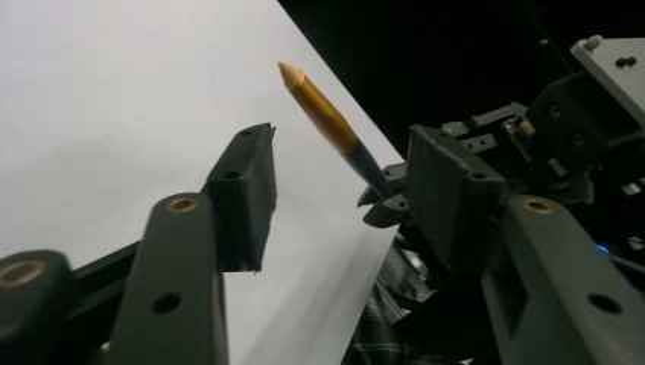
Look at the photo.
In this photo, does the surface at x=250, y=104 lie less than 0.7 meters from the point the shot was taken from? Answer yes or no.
yes

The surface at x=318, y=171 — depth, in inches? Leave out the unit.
13.8

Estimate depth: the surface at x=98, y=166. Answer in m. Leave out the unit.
0.183

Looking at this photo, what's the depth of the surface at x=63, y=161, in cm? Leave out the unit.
17.1

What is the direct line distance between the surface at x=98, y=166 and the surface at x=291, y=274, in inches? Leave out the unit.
5.5

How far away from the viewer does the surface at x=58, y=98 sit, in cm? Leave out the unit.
18.8

